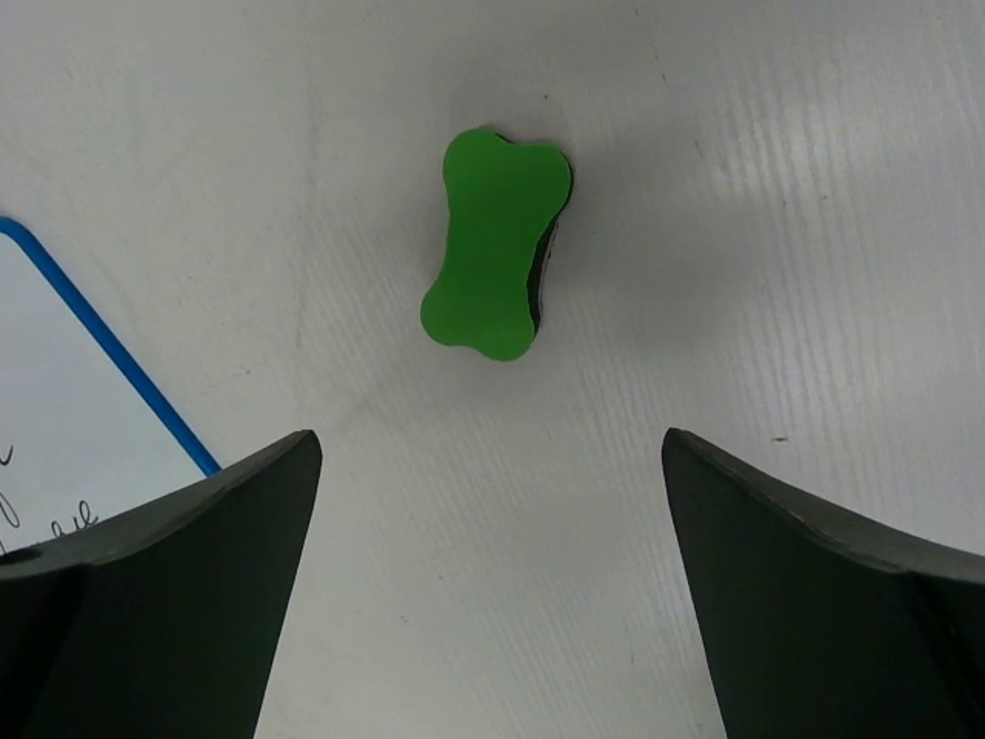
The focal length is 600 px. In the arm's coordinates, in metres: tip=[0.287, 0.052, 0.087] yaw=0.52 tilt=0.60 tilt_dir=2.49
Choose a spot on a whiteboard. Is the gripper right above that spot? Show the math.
Whiteboard: at (86, 453)
Going straight down, the gripper lands at: (544, 357)
Offset right in the image ≈ -0.231 m
Offset up in the image ≈ -0.068 m
Image right, in the arm's axes = (cos(yaw), sin(yaw)) = (cos(0.52), sin(0.52)) = (0.868, 0.497)
Image up, in the arm's axes = (-sin(yaw), cos(yaw)) = (-0.497, 0.868)
Move = offset right · image right + offset up · image up = -0.231 · (0.868, 0.497) + (-0.068) · (-0.497, 0.868) = (-0.167, -0.174) m
New position = tip + move = (0.287, 0.052) + (-0.167, -0.174) = (0.120, -0.122) m
Distance to move = √((-0.167)² + (-0.174)²) = 0.241 m
Lined up (within 0.02 m)? 0.241 ≥ 0.02, so no
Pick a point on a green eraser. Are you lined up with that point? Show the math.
Green eraser: at (508, 188)
Going straight down, the gripper lands at: (544, 357)
Offset right in the image ≈ -0.009 m
Offset up in the image ≈ 0.059 m
Image right, in the arm's axes = (cos(yaw), sin(yaw)) = (cos(0.52), sin(0.52)) = (0.868, 0.497)
Image up, in the arm's axes = (-sin(yaw), cos(yaw)) = (-0.497, 0.868)
Move = offset right · image right + offset up · image up = -0.009 · (0.868, 0.497) + 0.059 · (-0.497, 0.868) = (-0.037, 0.047) m
New position = tip + move = (0.287, 0.052) + (-0.037, 0.047) = (0.250, 0.099) m
Distance to move = √((-0.037)² + 0.047²) = 0.060 m
Lined up (within 0.02 m)? 0.060 ≥ 0.02, so no
